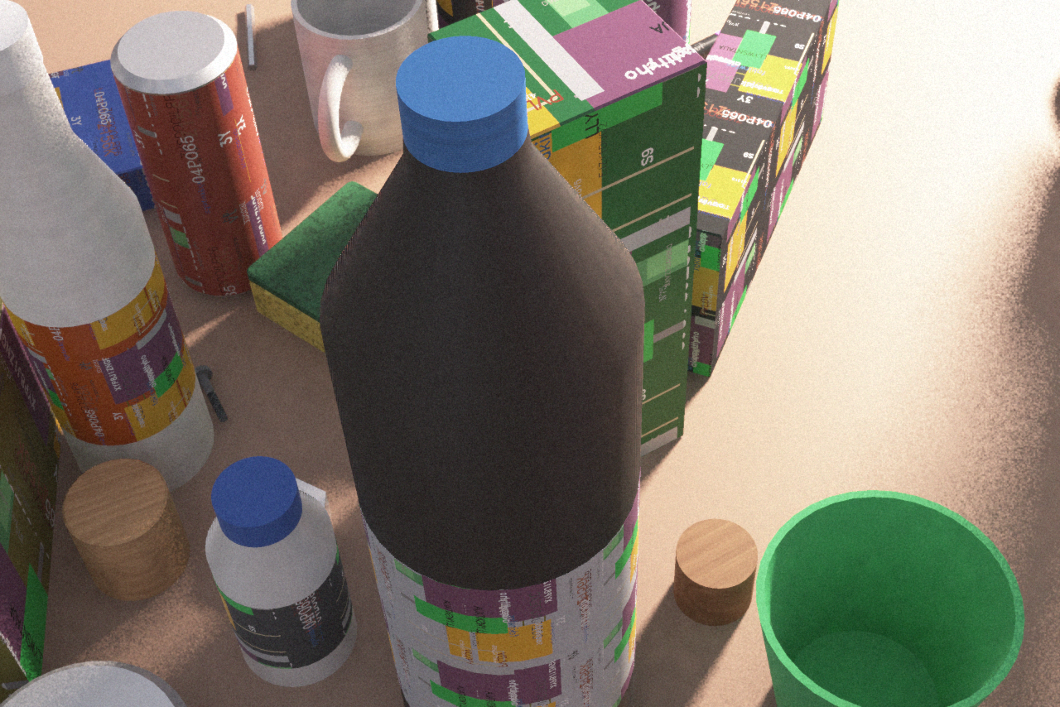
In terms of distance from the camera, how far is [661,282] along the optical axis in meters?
0.583

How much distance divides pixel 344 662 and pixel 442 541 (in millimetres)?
196

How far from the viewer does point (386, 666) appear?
607mm

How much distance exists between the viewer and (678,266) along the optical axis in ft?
1.908

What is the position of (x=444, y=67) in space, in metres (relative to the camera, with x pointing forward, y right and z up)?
(0.358, -0.020, 0.067)

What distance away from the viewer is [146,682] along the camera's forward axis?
56.7 centimetres

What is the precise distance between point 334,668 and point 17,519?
0.451 ft

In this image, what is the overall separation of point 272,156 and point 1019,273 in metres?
0.376

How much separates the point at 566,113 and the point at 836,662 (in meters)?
0.246

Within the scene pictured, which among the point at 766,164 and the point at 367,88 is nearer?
the point at 766,164

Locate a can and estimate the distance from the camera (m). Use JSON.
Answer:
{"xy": [198, 146], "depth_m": 0.656}

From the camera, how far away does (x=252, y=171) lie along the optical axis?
0.686 m

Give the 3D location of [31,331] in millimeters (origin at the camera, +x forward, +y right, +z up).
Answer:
(580, -188, 8)

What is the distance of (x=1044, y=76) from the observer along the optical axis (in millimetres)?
811

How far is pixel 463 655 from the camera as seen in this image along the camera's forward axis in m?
0.482

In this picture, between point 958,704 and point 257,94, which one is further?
point 257,94

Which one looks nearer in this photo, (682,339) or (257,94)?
(682,339)

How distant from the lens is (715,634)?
61.0cm
